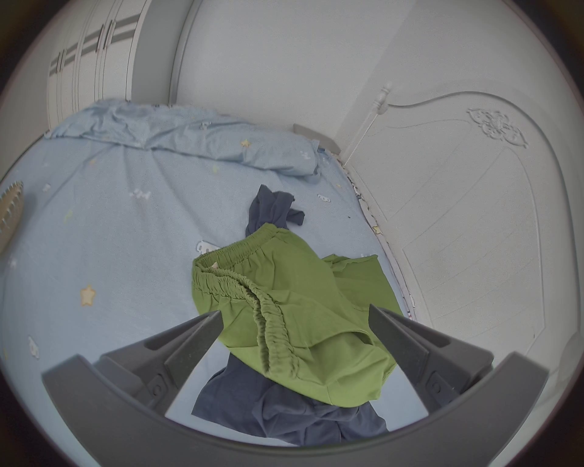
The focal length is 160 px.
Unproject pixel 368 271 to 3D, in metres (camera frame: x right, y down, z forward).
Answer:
(0.201, 0.098, 0.382)

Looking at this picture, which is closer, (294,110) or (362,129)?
(362,129)

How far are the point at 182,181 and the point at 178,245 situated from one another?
19.5 centimetres

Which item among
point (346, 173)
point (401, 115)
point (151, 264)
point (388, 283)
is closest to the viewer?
point (151, 264)

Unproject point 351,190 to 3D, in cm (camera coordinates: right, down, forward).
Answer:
(27.6, -20.0, 68.1)

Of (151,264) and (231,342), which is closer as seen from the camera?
(231,342)

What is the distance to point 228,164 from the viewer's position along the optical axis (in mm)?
466

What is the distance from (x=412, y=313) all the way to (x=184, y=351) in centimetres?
53.5

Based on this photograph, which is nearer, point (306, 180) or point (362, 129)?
point (306, 180)

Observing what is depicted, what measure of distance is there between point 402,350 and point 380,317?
25 millimetres

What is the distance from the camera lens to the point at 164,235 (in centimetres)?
24.7

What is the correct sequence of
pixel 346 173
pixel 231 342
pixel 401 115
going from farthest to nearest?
1. pixel 346 173
2. pixel 401 115
3. pixel 231 342

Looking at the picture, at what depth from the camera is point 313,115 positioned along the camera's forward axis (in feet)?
3.869

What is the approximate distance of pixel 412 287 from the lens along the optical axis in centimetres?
39.6

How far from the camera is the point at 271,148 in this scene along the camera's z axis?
1.670 ft

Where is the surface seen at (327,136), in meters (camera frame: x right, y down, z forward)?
(0.340, -0.922, 1.325)

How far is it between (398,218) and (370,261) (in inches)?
9.16

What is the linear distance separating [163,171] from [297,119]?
4.145ft

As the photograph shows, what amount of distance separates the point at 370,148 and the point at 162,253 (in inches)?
36.66

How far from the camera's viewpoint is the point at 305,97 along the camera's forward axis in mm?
1060

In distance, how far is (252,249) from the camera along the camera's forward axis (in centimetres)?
26.5

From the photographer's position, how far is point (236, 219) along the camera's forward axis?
1.110ft

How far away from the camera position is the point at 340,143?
1.206 metres
